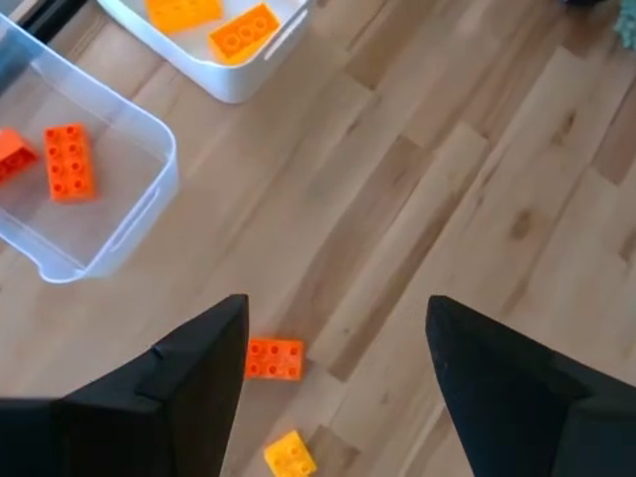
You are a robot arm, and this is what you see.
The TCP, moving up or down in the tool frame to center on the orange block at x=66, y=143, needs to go 1.1 cm up.
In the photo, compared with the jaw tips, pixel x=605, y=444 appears lower.
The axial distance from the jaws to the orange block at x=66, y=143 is 26.7 cm.
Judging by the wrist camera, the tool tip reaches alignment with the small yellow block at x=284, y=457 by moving down.
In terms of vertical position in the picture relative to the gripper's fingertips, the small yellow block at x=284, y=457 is further down.
